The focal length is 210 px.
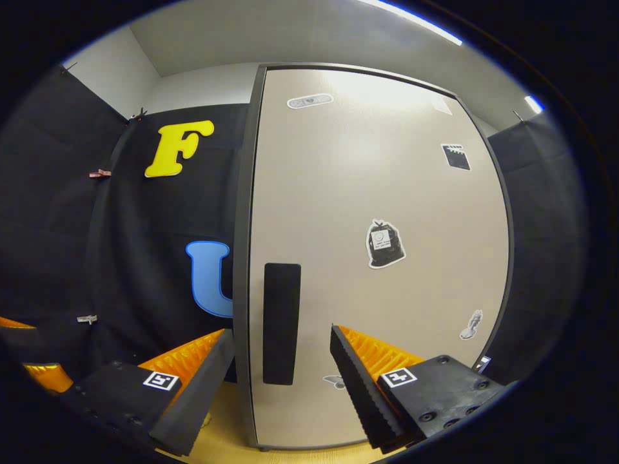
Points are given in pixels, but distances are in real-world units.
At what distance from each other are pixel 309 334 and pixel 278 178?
189 mm

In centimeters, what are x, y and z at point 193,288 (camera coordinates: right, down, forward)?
(-36.3, 20.6, 55.9)

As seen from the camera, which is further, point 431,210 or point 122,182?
point 122,182

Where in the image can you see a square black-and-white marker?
(161, 379)

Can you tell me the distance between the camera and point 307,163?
21.4 cm

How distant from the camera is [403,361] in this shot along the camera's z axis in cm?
8.1

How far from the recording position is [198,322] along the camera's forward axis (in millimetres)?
549

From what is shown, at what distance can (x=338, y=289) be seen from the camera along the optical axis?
0.641 ft

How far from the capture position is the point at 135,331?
1.556ft

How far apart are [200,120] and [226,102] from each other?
0.688ft

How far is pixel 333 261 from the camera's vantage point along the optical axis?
0.199 metres

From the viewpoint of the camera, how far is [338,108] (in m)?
0.224

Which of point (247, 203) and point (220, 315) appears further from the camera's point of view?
point (220, 315)

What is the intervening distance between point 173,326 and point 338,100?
0.820 meters

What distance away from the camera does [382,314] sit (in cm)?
19.2

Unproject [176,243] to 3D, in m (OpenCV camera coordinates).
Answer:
(-0.435, 0.043, 0.577)

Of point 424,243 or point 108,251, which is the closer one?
point 424,243

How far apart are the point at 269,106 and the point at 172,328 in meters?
0.770
